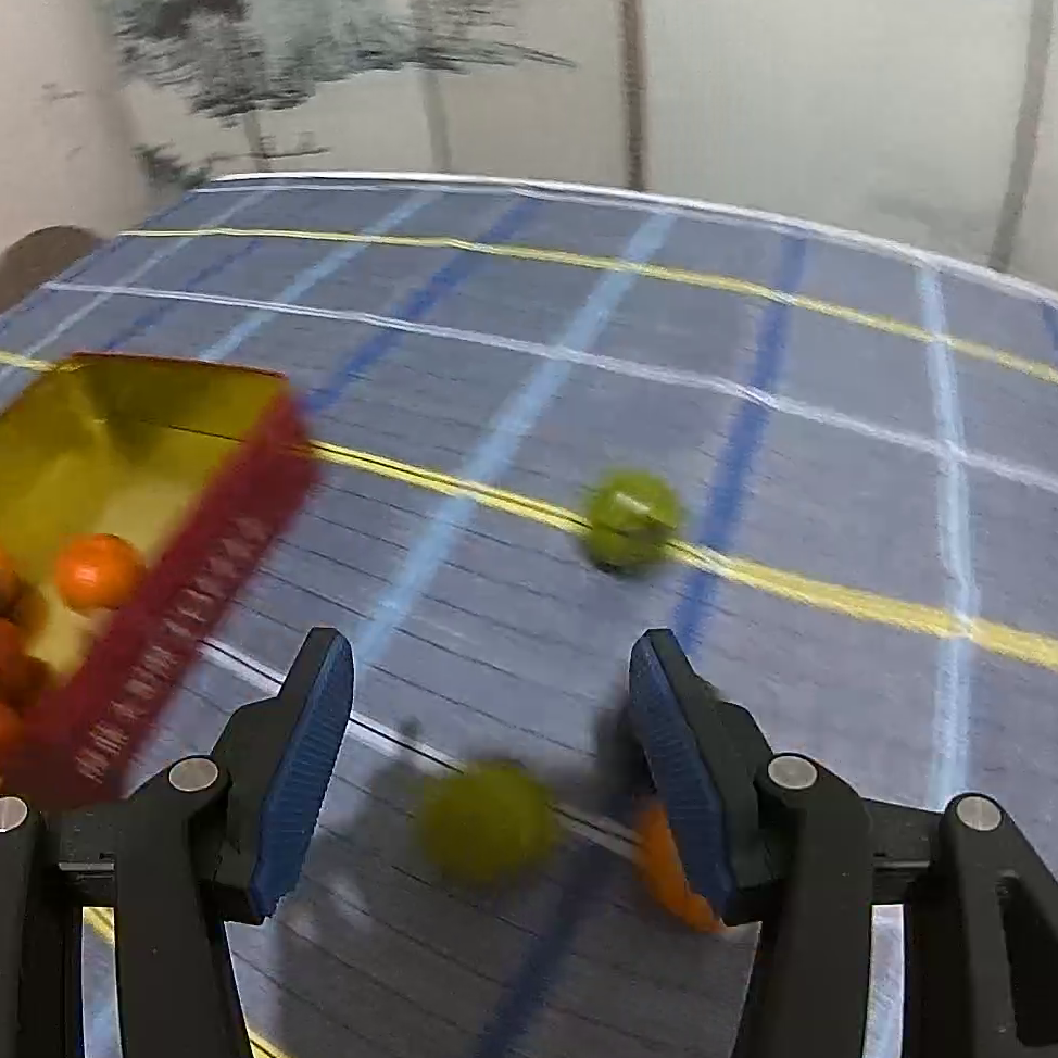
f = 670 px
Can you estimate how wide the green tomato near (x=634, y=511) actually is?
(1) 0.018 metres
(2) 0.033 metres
(2)
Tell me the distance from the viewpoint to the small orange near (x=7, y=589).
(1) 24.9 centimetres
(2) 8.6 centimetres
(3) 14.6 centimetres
(1)
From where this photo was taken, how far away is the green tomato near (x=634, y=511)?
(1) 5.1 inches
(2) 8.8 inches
(2)
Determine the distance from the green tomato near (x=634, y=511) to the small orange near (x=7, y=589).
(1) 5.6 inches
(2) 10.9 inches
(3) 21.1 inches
(2)
